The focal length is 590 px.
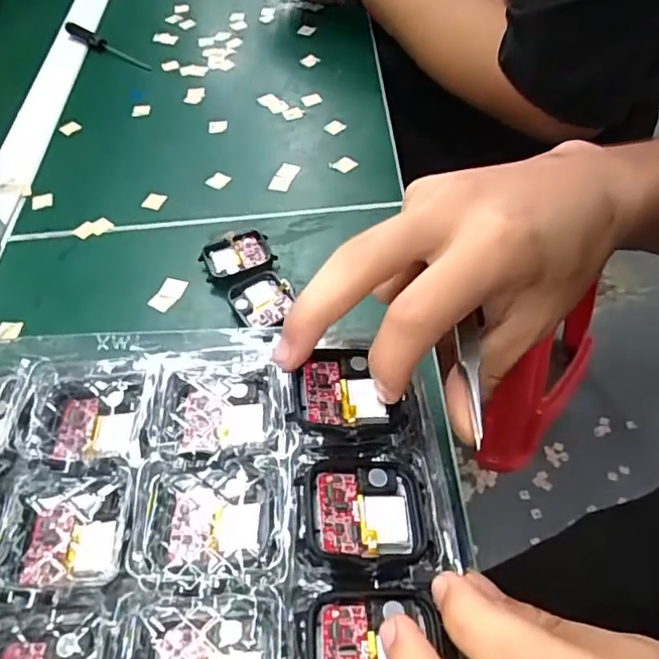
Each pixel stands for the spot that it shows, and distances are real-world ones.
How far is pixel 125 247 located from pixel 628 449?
0.98 meters

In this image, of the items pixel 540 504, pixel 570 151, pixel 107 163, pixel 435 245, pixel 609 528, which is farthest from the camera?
pixel 540 504

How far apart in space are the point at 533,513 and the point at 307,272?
2.567 feet

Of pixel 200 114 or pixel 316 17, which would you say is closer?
pixel 200 114

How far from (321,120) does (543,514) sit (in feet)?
2.57

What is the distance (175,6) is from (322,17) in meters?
0.17

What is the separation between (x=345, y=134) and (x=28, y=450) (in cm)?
36.1

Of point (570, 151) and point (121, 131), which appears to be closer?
point (570, 151)

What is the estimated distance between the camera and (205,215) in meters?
0.44

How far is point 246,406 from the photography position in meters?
0.26

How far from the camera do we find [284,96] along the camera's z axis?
0.54 meters

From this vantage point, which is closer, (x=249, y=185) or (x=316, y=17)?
(x=249, y=185)

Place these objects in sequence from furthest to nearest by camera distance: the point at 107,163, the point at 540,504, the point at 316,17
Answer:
1. the point at 540,504
2. the point at 316,17
3. the point at 107,163

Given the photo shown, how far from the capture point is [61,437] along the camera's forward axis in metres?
0.25

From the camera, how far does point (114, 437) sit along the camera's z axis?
252 mm

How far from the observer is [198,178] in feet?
1.53

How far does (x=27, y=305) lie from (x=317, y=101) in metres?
0.30

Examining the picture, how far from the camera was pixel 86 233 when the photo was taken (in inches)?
17.22

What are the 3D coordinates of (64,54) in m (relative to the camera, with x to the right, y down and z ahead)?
(-0.281, -0.292, 0.624)

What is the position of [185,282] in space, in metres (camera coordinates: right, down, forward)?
(-0.097, -0.032, 0.395)

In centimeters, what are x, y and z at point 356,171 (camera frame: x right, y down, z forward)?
(2.1, -12.4, 46.2)

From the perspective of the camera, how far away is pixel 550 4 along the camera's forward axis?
16.05 inches

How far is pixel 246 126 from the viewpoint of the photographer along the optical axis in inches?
20.25
